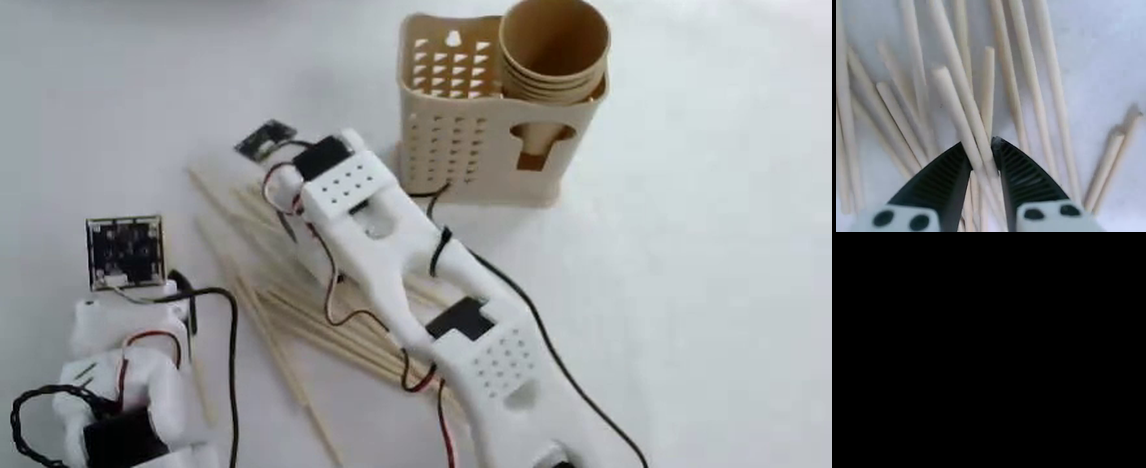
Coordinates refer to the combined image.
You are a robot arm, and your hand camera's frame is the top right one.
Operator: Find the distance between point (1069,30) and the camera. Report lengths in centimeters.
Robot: 10.6 cm.
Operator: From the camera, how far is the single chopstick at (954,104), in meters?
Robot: 0.111 m.
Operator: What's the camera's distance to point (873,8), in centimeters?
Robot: 10.4 cm.
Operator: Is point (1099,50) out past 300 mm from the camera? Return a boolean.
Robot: False
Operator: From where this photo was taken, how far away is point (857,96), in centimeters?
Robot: 12.4 cm.
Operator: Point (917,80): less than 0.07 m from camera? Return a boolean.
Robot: False
